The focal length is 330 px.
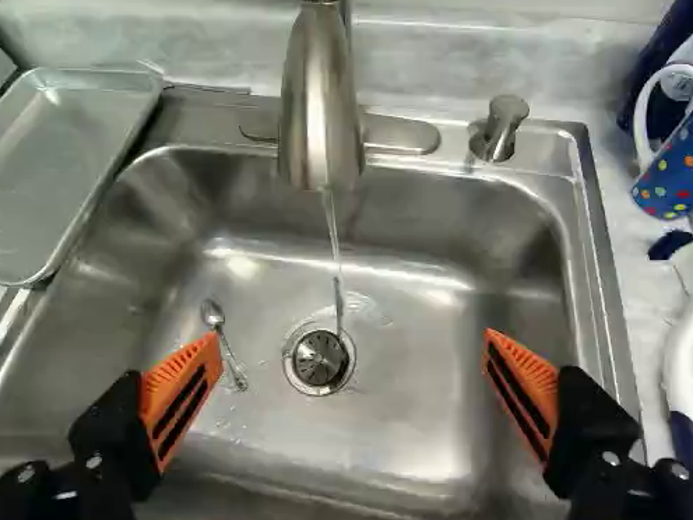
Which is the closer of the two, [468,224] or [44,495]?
[44,495]

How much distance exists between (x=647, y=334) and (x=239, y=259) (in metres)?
0.524

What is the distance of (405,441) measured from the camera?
1.445 feet

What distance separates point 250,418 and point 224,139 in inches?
15.12

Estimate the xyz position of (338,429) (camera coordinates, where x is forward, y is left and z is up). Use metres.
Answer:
(0.456, 0.011, -0.238)

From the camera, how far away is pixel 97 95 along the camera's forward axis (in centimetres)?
45.7

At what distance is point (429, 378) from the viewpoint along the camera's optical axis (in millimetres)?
473

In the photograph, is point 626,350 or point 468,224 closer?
point 626,350

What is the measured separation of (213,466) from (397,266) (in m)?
0.386

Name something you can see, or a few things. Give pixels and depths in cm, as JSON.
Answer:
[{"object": "tray", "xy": [28, 179], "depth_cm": 40.0}, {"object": "sink", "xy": [310, 456], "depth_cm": 44.4}, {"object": "faucet", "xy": [320, 95], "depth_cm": 17.0}]

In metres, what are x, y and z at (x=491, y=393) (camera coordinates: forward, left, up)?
(0.426, -0.190, -0.176)

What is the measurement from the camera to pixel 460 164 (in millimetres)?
379

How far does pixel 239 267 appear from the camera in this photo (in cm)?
54.8

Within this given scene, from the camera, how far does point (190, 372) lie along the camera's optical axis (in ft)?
0.482

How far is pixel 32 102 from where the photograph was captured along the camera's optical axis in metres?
0.461

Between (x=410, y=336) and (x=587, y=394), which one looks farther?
(x=410, y=336)

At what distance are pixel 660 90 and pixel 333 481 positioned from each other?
0.559 m

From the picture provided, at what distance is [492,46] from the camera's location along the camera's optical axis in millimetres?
364
